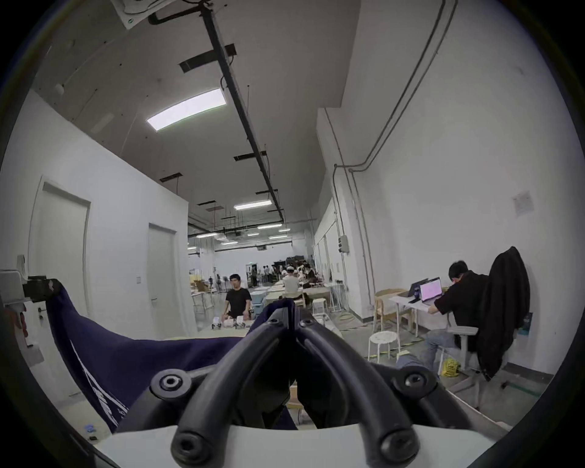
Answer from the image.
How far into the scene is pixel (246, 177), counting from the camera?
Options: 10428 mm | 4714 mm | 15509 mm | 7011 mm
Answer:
7011 mm
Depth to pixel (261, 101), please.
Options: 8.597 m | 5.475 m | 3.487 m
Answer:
3.487 m
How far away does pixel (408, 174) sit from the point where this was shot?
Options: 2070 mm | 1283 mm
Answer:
2070 mm
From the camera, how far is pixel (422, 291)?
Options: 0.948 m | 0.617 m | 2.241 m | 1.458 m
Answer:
1.458 m
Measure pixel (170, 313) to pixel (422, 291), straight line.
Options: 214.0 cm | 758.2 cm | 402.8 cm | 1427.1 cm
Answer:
402.8 cm
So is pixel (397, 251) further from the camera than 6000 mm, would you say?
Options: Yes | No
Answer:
No
